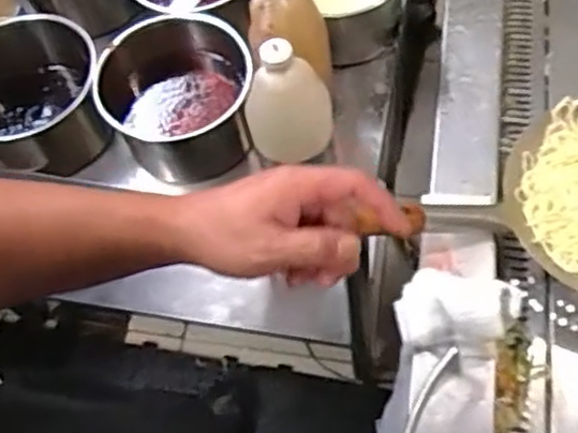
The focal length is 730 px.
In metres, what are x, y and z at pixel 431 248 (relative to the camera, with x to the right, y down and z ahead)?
(0.160, 0.035, 0.816)

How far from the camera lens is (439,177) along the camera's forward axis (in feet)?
2.86

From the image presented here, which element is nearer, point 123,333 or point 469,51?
point 469,51

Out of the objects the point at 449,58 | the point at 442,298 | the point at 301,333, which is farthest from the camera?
the point at 301,333

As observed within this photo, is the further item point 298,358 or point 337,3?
point 298,358

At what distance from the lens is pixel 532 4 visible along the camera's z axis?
104.7 centimetres

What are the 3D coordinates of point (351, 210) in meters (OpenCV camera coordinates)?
(0.040, -0.004, 0.472)

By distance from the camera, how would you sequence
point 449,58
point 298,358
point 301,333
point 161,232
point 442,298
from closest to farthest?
point 161,232
point 442,298
point 449,58
point 301,333
point 298,358

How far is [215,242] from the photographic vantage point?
0.45m

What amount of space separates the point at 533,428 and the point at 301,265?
0.46 metres

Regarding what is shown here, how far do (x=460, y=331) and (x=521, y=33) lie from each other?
51.0 centimetres

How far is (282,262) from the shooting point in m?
0.45

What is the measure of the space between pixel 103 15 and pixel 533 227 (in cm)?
60.4

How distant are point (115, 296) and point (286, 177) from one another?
1.05 meters

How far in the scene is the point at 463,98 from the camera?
2.986 feet

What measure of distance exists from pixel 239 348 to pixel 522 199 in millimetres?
888

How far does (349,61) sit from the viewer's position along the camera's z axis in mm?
949

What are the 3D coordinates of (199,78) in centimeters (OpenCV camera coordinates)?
(-11.1, -17.2, 90.9)

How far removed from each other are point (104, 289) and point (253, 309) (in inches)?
11.33

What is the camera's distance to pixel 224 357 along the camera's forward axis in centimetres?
158.1

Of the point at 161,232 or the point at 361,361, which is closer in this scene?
the point at 161,232

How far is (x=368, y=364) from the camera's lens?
1573 millimetres

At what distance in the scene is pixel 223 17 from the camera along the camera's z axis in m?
0.86
